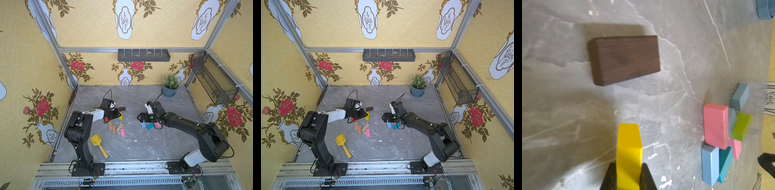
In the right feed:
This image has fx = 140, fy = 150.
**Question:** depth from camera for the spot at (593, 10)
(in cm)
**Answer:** The camera is 9 cm from the spot at (593, 10).

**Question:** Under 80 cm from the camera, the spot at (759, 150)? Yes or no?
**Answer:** yes

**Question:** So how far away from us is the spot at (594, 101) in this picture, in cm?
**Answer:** 10 cm, roughly.

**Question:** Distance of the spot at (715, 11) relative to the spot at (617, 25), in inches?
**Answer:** Looks like 7 in.

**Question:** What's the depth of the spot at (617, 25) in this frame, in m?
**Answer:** The camera is 0.10 m from the spot at (617, 25).

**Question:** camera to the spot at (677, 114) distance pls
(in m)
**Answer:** 0.18 m.

